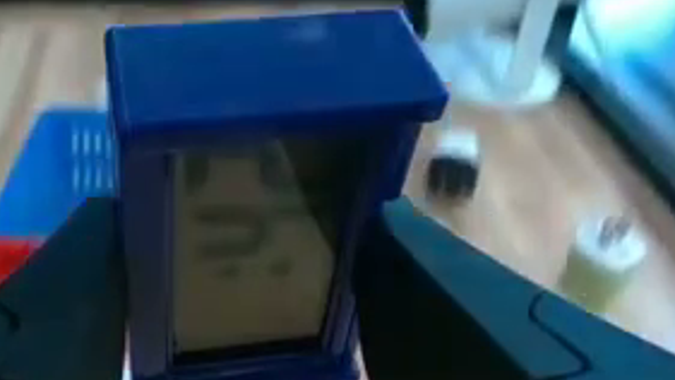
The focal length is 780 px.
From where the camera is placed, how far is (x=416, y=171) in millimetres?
534

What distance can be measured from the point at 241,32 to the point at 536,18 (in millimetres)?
508

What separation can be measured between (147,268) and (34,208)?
1.104ft

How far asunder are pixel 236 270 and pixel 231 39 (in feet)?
0.108

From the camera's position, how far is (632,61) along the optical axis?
8.057ft

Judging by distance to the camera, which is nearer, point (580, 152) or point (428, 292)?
point (428, 292)

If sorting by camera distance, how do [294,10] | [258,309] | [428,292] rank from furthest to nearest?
[294,10], [258,309], [428,292]

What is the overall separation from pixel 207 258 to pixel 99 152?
1.241ft

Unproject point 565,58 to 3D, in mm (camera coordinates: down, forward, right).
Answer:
(-105, 656, 175)

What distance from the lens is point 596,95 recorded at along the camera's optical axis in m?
0.618

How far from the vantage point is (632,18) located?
2.681 m

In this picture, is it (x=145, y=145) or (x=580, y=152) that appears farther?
(x=580, y=152)

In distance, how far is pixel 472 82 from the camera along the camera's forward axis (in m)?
0.618

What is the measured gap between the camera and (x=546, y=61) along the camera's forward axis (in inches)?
25.40

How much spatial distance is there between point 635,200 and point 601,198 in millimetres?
21

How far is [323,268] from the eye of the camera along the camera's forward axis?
0.112m

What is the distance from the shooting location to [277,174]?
3.80 inches

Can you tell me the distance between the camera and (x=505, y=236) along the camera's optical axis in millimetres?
497

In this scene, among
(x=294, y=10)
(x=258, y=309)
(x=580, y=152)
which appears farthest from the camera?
(x=294, y=10)

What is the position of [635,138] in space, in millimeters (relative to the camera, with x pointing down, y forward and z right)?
(-37, 575, 195)

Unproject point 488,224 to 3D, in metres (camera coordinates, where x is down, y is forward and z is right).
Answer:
(0.019, 0.502, 0.087)
